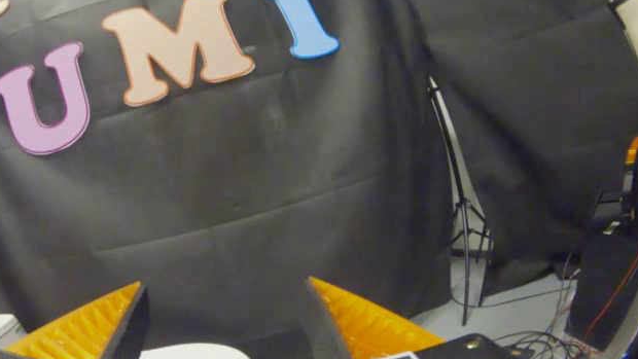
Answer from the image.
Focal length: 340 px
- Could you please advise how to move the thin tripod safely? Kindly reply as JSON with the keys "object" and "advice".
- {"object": "thin tripod", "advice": "Hold it by the central pole, keep it upright, and take care not to snag nearby cables or fabric."}
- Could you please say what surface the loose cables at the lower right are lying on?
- A pale grey floor
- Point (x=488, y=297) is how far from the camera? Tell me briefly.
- Point (x=488, y=297) sits about 87 centimetres away.
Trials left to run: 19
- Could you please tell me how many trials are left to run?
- 19 trials
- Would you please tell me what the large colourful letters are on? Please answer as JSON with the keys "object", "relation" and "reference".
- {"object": "large colourful letters", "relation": "on", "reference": "black fabric backdrop"}
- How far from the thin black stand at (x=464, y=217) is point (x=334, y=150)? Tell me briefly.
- Around 49 centimetres, point to point.
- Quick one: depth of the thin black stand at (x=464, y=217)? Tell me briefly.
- Looks like 98 centimetres.
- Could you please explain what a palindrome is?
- A palindrome is a word or phrase that reads the same forwards and backwards, such as "level".
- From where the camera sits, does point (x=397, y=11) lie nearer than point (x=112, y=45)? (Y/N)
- N.
